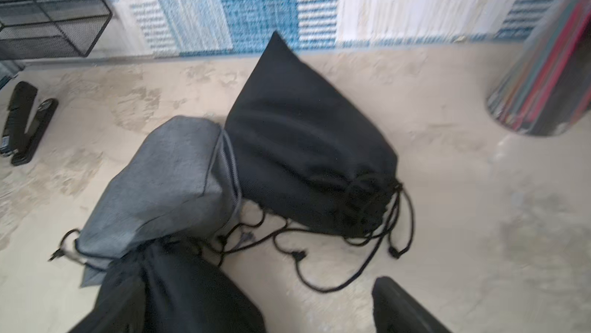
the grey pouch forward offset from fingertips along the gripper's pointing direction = 17 cm
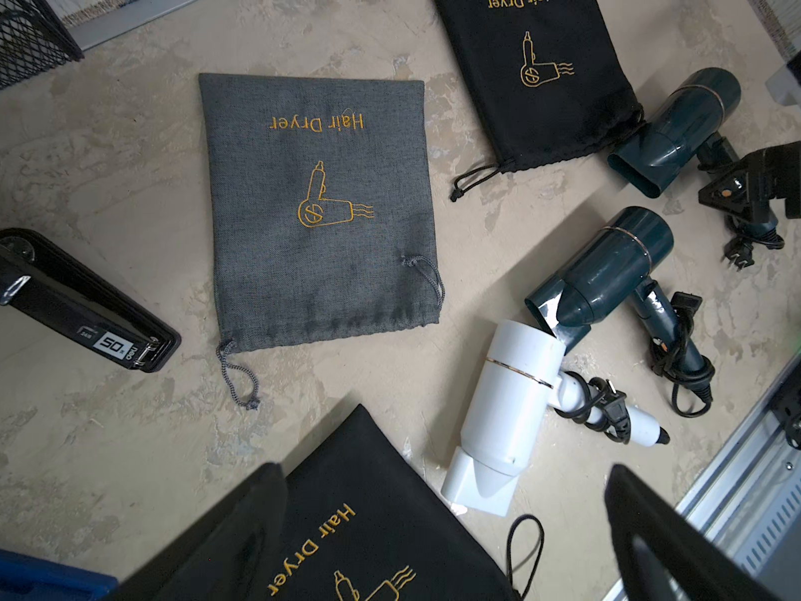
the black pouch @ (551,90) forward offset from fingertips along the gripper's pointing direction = 39 cm
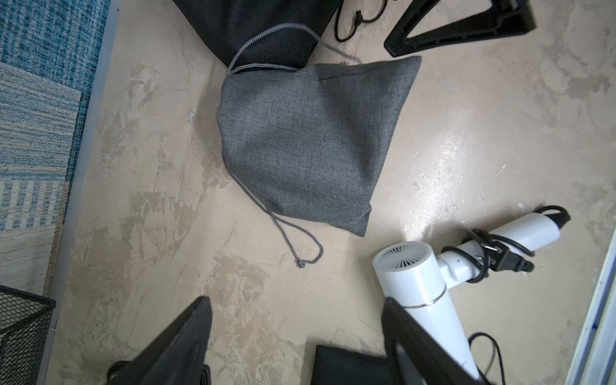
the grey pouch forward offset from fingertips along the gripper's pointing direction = 17 cm
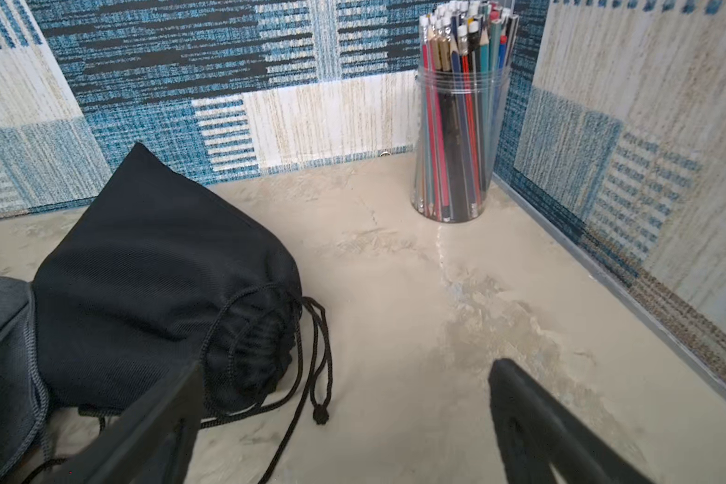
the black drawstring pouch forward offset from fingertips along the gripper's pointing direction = 11 cm
